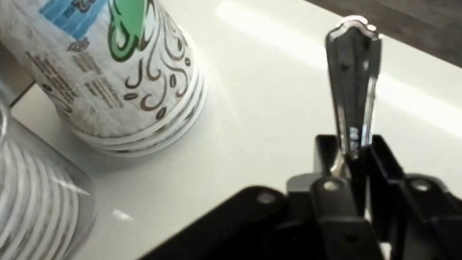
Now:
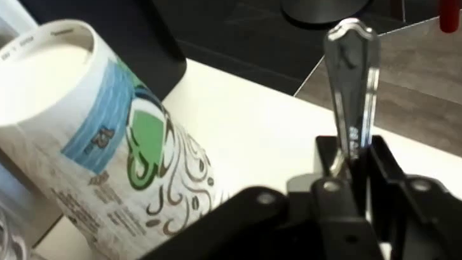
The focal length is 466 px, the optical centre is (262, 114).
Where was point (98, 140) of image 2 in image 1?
[79, 3]
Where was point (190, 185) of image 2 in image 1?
[168, 63]
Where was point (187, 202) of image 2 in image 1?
[165, 79]
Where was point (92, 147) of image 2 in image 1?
[73, 9]
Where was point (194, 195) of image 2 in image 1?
[172, 73]
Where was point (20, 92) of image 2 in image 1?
out of view
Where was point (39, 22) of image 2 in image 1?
out of view
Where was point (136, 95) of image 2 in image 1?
out of view
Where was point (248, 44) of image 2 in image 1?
out of view
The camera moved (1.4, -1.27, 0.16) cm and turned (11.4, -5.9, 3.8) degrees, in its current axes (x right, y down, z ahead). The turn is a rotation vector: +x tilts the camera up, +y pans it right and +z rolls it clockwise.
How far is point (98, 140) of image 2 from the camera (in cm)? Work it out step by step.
Match in image 1: (79, 3)
Lens distortion: small
Without the rotation = (79, 3) rotated by (-11.4, 5.9, -3.8) degrees = (133, 110)
Shift in x = 133 - 98 = 35 px
Pixels from centre = 133 - 262 = -129 px
Depth = (focal length · move right - pixels from centre · move ahead) / shift = (466 · 1.4 - (-129) · 0.16) / 35 = (652.4 - (-20.64)) / 35 = 673.04 / 35 = 19.2 cm
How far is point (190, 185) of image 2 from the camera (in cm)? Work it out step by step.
Match in image 1: (168, 63)
Lens distortion: small
Without the rotation = (168, 63) rotated by (-11.4, 5.9, -3.8) degrees = (217, 161)
Shift in x = 217 - 190 = 27 px
Pixels from centre = 217 - 262 = -45 px
Depth = (focal length · move right - pixels from centre · move ahead) / shift = (466 · 1.4 - (-45) · 0.16) / 27 = (652.4 - (-7.2)) / 27 = 659.6 / 27 = 24.4 cm
